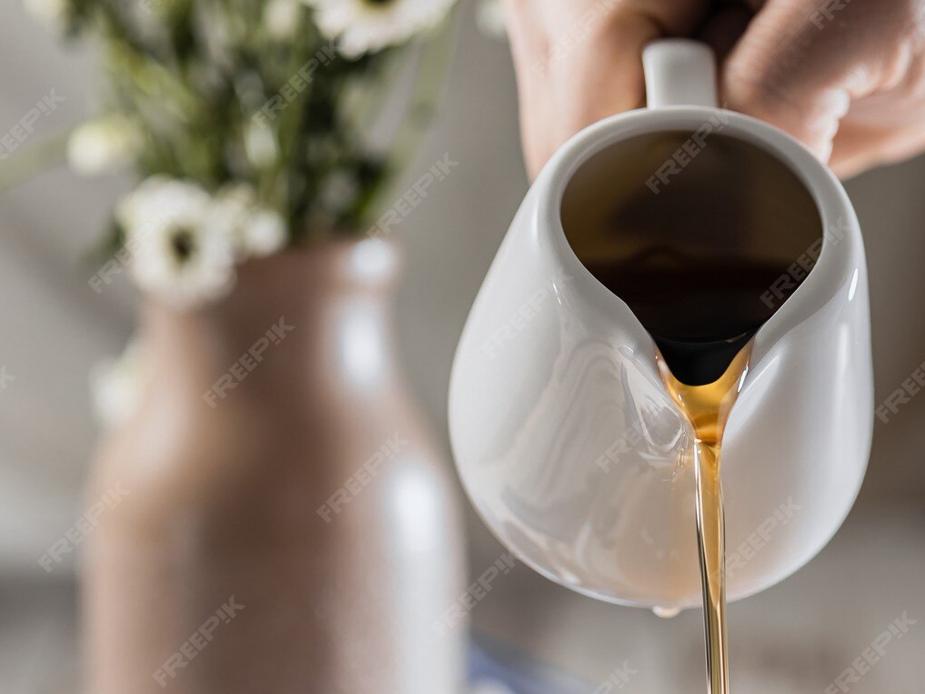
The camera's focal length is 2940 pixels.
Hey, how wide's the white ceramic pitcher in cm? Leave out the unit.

7.7

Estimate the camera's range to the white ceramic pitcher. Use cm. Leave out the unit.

53.9

